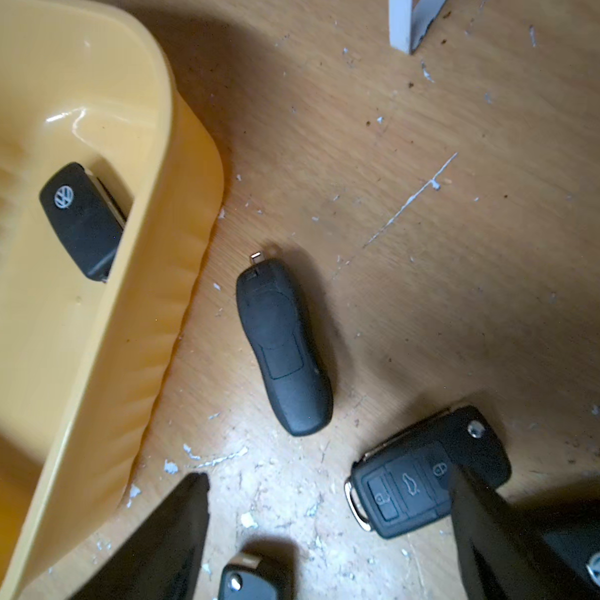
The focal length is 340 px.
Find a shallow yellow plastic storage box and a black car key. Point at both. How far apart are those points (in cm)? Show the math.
Shallow yellow plastic storage box: at (0, 361), depth ≈ 21.2 cm
Black car key: at (273, 317), depth ≈ 15.5 cm
Offset in the image plane ≈ 18.4 cm
Depth offset = 21.2 − 15.5 = 5.7 cm
Total distance = √(offset in the image plane² + depth offset²) = √(18.4² + 5.7²) = 19.3 cm
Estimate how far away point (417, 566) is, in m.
0.15
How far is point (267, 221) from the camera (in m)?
0.18
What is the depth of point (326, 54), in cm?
18.4
